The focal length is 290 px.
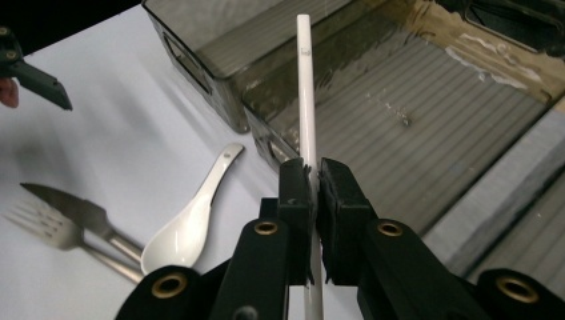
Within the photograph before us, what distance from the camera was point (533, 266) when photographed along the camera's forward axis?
20.5 centimetres

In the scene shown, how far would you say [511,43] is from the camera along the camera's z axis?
0.923ft

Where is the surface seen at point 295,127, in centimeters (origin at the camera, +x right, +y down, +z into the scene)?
(1.3, -3.3, 28.2)

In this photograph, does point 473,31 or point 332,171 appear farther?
point 473,31

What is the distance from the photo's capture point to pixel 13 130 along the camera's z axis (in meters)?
0.320

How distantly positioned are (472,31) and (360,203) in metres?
0.322

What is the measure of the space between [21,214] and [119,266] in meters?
0.119

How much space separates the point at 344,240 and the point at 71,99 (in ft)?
1.263

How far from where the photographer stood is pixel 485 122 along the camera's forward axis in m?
0.268

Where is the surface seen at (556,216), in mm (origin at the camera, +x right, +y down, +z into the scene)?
(211, 43, 221)

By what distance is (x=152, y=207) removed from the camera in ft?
0.844

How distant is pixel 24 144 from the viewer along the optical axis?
30.8 cm

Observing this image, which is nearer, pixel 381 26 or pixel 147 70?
pixel 381 26

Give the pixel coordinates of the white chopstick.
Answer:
[307, 100]

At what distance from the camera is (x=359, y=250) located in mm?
75

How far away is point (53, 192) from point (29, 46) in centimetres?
27.9

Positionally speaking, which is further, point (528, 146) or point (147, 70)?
point (147, 70)

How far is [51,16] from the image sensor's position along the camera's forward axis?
1.362 ft
